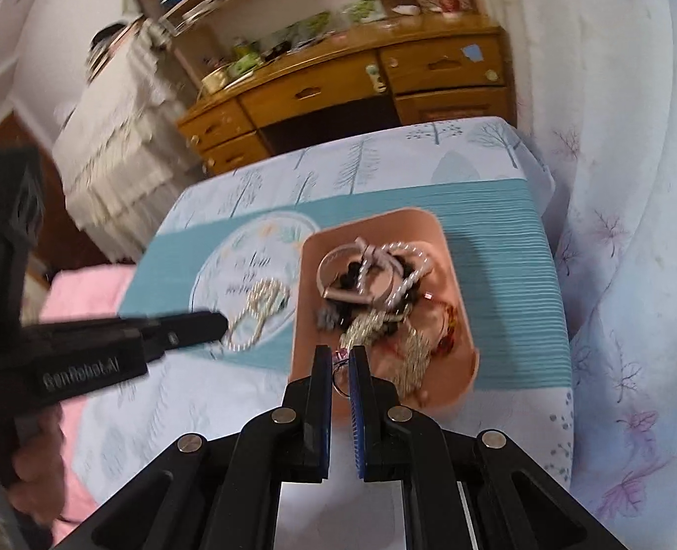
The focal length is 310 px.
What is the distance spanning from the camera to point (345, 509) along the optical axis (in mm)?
179

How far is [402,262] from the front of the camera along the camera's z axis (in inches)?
10.60

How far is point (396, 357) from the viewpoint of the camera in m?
0.233

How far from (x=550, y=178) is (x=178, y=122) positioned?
4.057ft

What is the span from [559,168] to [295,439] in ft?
2.218

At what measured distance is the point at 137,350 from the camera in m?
0.096

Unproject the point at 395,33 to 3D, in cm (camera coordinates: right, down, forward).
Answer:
(16.0, -67.2, 63.6)

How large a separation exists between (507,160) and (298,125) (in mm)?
799

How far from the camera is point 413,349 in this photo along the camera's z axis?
0.702 feet

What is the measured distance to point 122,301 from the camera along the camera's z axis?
0.480 m

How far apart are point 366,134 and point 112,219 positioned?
5.791ft

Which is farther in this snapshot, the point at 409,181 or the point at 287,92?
the point at 287,92

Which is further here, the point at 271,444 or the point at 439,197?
the point at 439,197

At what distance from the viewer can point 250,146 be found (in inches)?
41.21

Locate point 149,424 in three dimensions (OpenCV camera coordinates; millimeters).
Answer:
(-237, 185, 291)

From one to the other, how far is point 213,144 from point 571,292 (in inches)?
49.13

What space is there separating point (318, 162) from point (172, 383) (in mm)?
383

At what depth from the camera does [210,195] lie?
1.817ft

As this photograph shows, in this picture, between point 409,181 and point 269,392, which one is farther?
point 409,181

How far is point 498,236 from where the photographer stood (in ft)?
0.862

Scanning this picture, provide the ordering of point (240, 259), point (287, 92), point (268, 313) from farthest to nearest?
point (287, 92) > point (240, 259) > point (268, 313)

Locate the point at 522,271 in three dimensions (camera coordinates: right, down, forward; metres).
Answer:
(0.163, -0.004, 0.234)

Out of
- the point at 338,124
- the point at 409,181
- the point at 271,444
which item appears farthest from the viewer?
the point at 338,124
